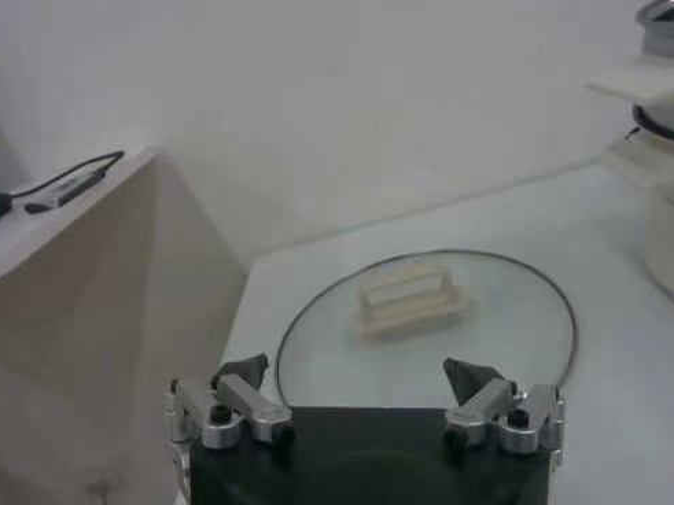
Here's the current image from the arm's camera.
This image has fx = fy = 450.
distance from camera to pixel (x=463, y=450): 5 inches
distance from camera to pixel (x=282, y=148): 24 inches
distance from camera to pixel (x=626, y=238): 18 inches
